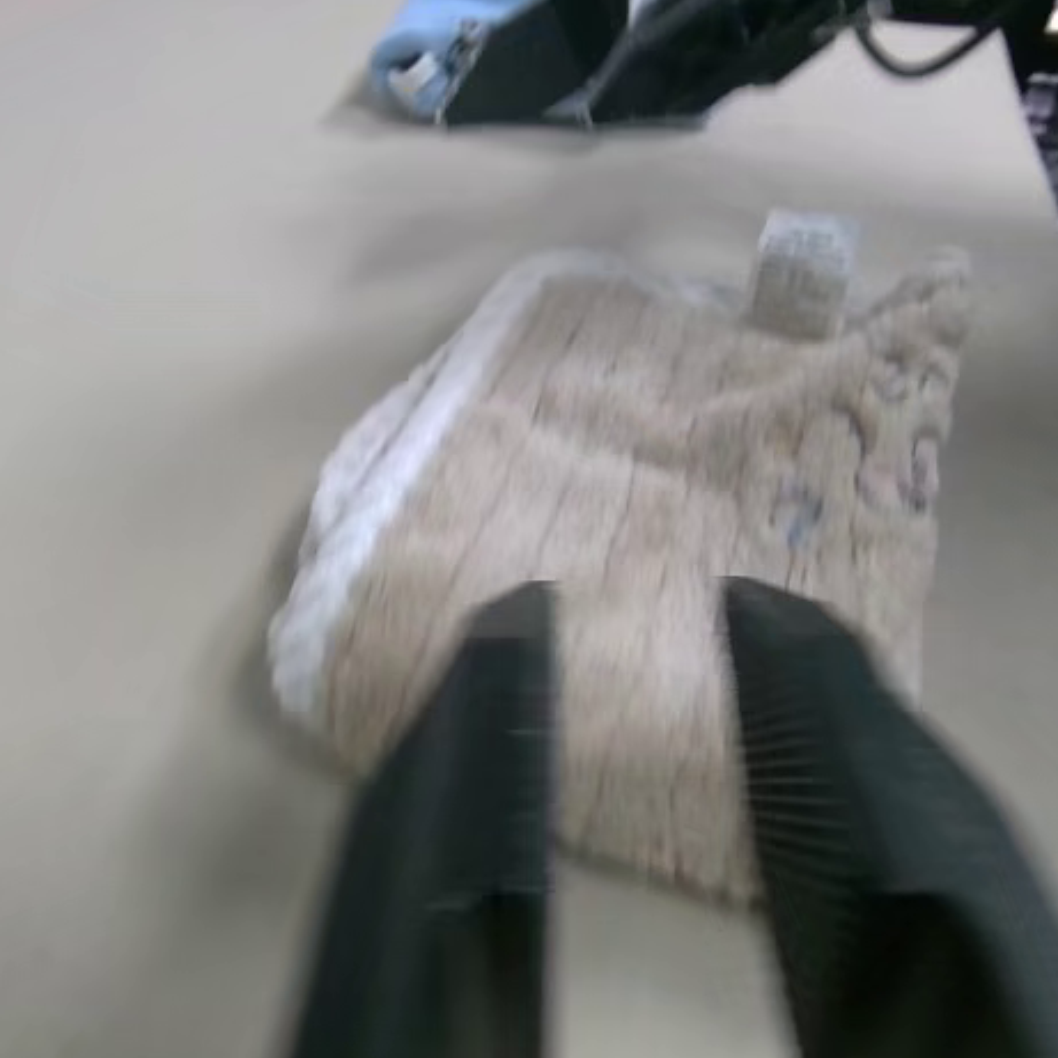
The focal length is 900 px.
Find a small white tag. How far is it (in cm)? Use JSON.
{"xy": [804, 269], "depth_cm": 22.8}
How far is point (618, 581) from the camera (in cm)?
16.7
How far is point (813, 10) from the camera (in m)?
0.226
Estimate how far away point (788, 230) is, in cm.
23.2
